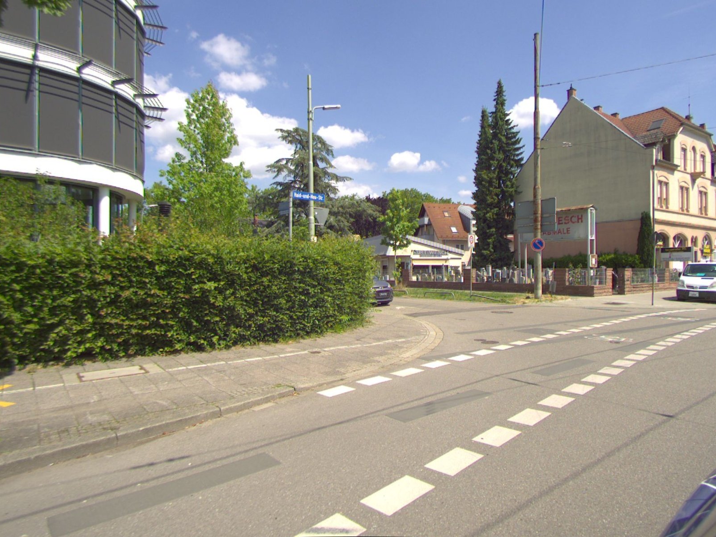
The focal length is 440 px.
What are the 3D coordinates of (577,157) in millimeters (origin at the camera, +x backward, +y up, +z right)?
(-38321, 9267, 19050)

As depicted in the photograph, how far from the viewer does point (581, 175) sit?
38.2 metres

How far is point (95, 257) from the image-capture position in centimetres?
675

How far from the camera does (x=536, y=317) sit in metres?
13.4

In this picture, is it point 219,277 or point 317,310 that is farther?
point 317,310

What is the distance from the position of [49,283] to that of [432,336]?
6986 mm

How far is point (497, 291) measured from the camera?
2418cm

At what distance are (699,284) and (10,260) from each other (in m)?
25.6

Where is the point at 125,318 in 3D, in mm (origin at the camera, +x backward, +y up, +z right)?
(-7006, -760, -3650)

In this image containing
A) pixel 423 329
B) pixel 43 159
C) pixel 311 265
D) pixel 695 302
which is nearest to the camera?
pixel 311 265

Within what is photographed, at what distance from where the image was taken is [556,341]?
9009 millimetres

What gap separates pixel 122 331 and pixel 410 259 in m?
31.3

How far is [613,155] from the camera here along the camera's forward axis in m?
35.9

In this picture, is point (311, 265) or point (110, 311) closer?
point (110, 311)

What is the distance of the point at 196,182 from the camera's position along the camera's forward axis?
18125 mm

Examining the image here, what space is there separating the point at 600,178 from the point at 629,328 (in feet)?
99.5

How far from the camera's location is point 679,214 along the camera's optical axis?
35.9 metres

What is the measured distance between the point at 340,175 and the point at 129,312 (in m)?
73.9

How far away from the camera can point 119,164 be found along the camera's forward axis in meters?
15.1

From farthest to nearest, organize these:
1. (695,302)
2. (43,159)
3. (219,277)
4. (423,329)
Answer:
(695,302) → (43,159) → (423,329) → (219,277)

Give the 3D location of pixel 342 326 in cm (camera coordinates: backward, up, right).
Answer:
(-1002, -127, -35)

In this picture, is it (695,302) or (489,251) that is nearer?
(695,302)

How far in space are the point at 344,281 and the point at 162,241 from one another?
13.8 ft
